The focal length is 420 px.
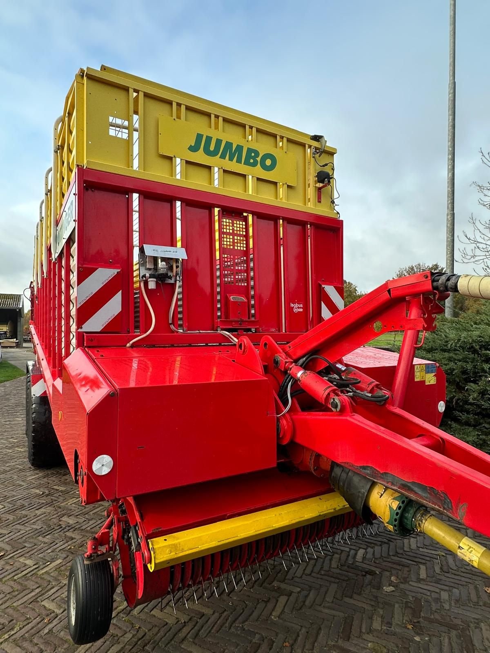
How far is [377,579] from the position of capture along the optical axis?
2.87m

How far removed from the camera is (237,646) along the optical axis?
2.25 meters

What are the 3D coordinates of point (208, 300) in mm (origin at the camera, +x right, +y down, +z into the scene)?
(-281, -205, 3285)

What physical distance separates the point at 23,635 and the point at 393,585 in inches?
88.8

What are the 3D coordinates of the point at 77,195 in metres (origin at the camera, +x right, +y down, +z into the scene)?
(-1.08, -0.84, 2.72)

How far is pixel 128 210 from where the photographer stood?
2.94 m

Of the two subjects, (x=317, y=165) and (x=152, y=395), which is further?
(x=317, y=165)

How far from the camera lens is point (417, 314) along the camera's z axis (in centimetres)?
194

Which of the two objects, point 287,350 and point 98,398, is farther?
point 287,350

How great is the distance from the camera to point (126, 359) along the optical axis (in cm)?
242

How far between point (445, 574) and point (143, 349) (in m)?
2.59

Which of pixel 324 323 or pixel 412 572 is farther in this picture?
pixel 412 572

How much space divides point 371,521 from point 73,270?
8.05 feet

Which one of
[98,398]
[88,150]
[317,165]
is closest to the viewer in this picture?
[98,398]

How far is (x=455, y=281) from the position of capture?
5.75ft

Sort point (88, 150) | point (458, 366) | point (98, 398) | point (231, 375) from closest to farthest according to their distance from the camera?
point (98, 398), point (231, 375), point (88, 150), point (458, 366)

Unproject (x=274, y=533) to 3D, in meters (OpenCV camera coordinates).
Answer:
(0.14, 1.03, 2.09)

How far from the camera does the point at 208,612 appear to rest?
8.23 feet

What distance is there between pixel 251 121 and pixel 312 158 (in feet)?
2.27

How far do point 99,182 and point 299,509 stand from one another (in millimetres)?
2366

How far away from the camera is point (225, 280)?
338 centimetres

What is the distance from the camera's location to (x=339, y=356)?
7.73 ft

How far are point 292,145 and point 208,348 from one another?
215 centimetres
